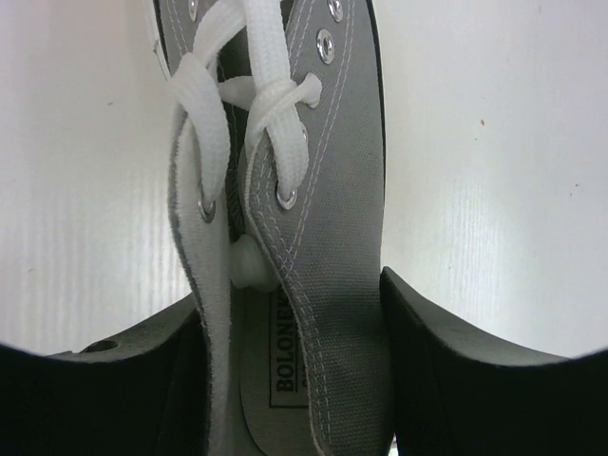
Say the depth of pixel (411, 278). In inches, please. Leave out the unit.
9.3

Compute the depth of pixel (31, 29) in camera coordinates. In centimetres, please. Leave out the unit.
19.3

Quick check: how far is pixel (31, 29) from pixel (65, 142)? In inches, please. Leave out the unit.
2.4

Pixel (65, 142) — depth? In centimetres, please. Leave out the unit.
19.8

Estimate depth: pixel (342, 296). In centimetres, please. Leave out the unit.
9.9

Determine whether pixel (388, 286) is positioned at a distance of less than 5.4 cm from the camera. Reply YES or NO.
NO

